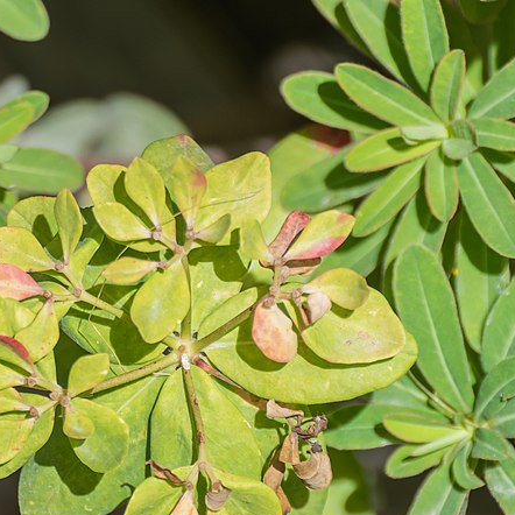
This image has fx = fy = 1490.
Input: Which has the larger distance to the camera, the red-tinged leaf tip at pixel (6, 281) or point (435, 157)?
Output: point (435, 157)
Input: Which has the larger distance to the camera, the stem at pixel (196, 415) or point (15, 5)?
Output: point (15, 5)
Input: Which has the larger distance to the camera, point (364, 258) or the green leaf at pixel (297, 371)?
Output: point (364, 258)
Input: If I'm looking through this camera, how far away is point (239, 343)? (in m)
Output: ~0.379 m
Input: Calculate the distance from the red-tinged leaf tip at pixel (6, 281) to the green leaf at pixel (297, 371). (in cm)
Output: ~7.6 cm
